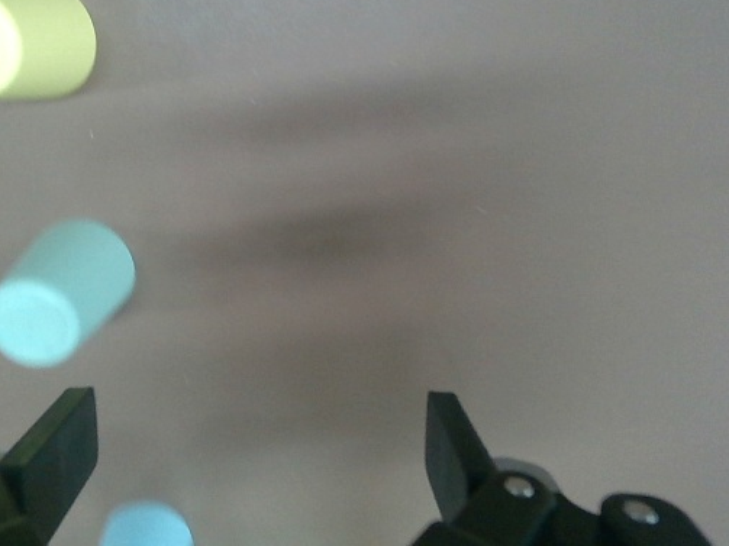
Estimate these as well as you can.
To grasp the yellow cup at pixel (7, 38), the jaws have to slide left.
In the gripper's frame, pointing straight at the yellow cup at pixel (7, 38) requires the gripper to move up.
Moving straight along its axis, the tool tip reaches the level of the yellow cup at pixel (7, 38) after 131 millimetres.
